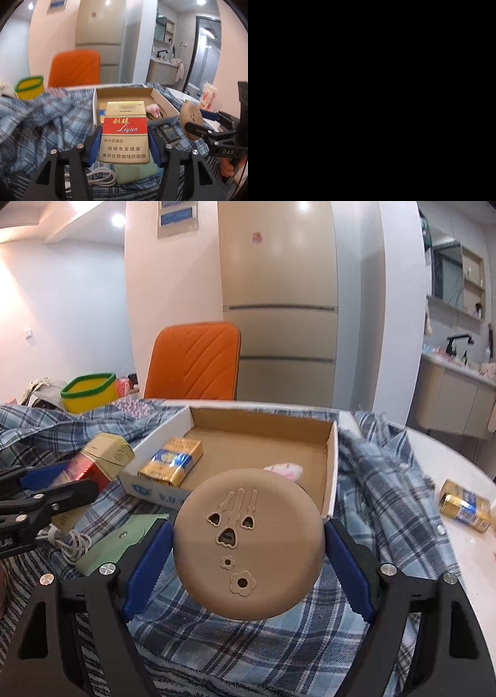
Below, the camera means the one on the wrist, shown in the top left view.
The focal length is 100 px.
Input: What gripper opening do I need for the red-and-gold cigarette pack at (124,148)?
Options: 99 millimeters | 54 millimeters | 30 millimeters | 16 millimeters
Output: 54 millimeters
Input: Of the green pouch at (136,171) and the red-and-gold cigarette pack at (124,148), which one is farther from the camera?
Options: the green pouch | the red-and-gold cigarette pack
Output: the green pouch
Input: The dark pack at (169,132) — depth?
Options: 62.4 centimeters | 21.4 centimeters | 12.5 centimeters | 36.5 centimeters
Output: 21.4 centimeters
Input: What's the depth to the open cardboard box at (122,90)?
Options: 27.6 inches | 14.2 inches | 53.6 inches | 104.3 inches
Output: 14.2 inches
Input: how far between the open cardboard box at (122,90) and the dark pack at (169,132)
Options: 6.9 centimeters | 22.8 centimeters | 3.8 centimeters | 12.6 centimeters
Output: 22.8 centimeters
